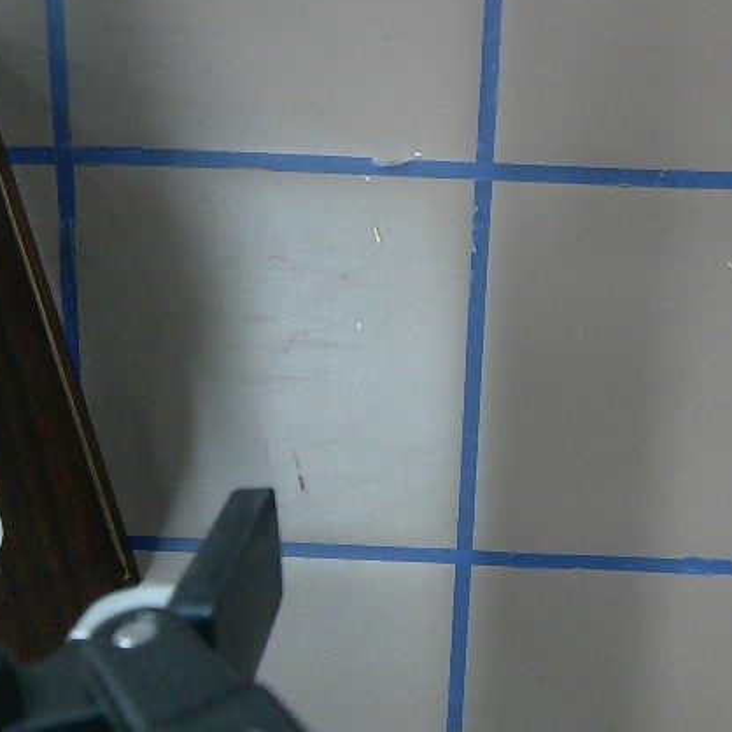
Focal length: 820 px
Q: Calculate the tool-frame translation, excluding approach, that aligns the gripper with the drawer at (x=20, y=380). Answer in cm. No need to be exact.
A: To line the gripper up with the drawer at (x=20, y=380) in its own frame, it should move 25 cm left and 5 cm down.
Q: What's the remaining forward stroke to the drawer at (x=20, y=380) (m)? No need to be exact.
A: In the pointing direction, the distance still to close between the jaws and the drawer at (x=20, y=380) is 0.26 m.
